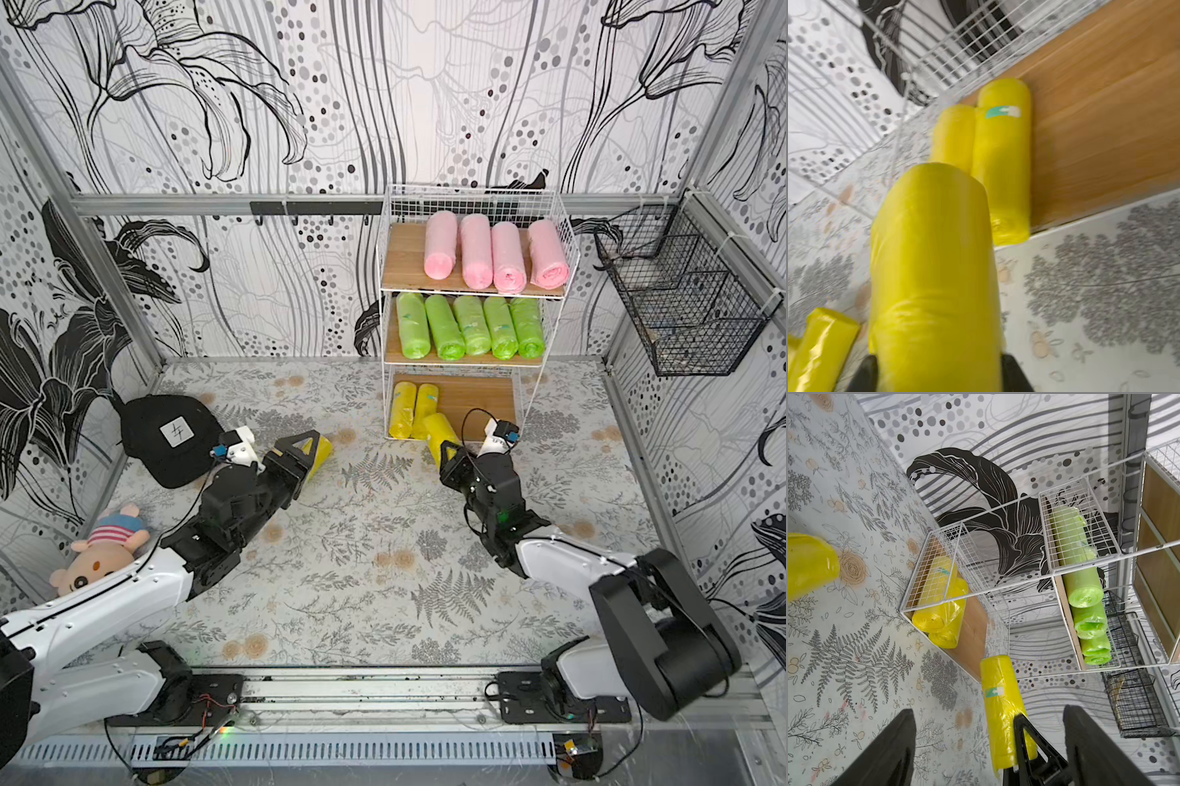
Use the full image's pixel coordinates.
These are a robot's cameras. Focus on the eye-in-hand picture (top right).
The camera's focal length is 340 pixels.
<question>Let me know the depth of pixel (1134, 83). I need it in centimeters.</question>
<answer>27 cm</answer>
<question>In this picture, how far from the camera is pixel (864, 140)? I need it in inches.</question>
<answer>23 in</answer>
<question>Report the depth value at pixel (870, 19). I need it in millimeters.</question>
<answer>425 mm</answer>
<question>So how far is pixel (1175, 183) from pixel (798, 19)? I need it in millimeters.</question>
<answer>468 mm</answer>
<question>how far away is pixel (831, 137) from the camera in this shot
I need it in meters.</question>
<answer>0.58 m</answer>
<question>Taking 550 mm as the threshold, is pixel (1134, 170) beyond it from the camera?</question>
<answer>no</answer>
